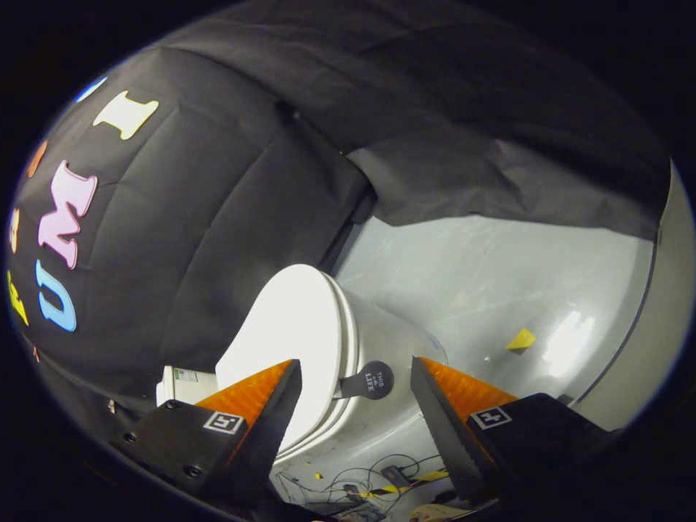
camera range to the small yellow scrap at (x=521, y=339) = 379 millimeters
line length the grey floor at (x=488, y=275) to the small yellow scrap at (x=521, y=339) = 203 millimeters
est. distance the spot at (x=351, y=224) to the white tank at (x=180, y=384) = 893 millimeters
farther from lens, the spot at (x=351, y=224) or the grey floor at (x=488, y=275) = the spot at (x=351, y=224)
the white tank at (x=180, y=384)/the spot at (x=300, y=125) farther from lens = the spot at (x=300, y=125)
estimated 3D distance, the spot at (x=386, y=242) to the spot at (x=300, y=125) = 566 millimeters
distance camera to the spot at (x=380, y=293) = 743 millimeters
